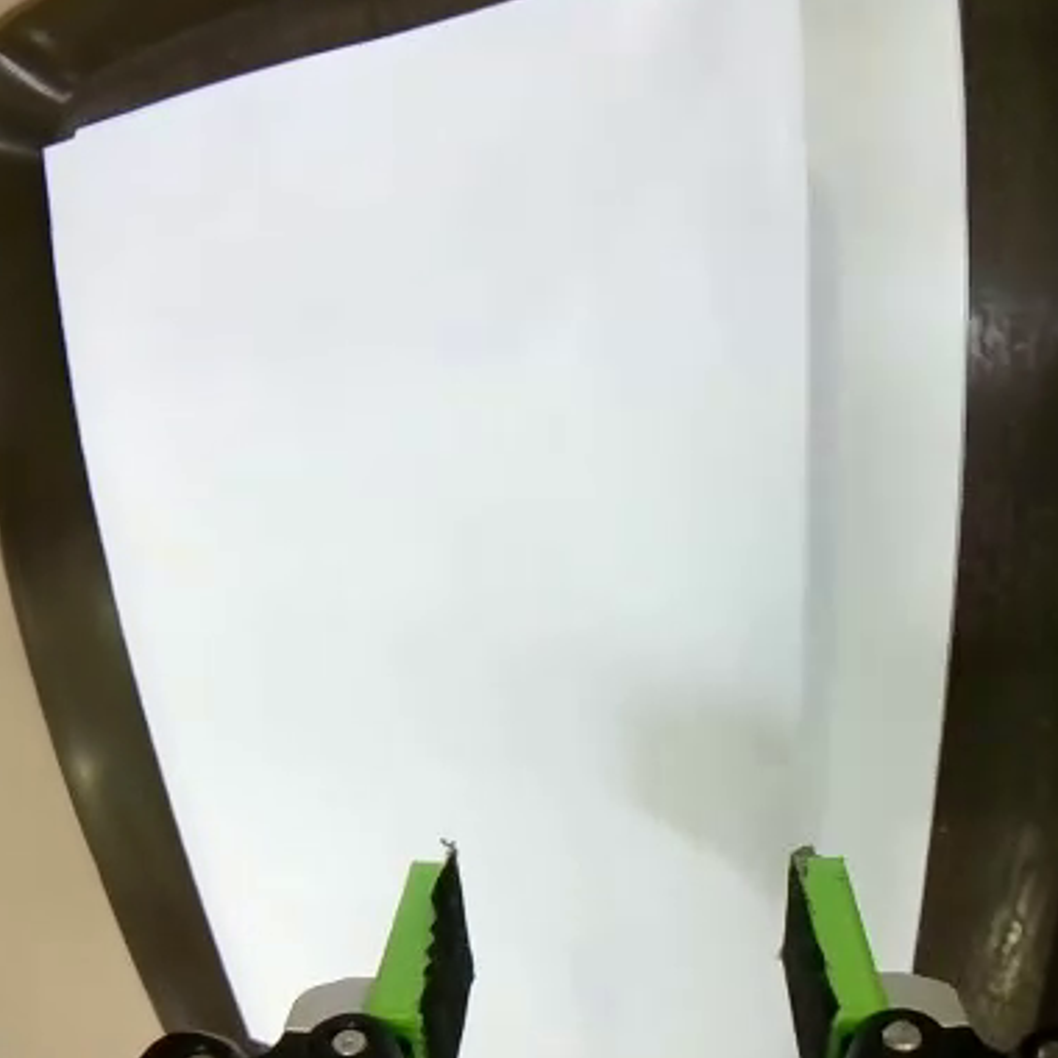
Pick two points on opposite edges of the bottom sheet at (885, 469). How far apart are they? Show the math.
Real span ≈ 2.6 cm
Edge pixels: (807, 468), (960, 471)
Apparent span = √((960 − 807)² + (471 − 468)²) = 153 px
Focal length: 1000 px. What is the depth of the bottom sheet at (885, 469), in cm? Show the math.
Distance from the camera = focal length × real span ÷ apparent span = 1000 × 2.6 ÷ 153 = 17.0 cm
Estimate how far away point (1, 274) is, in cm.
21.6
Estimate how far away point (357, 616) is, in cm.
22.0
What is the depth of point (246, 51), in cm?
17.7
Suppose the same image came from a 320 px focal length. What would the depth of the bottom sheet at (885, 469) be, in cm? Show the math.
Distance from the camera = focal length × real span ÷ apparent span = 320 × 2.6 ÷ 153 = 5.4 cm
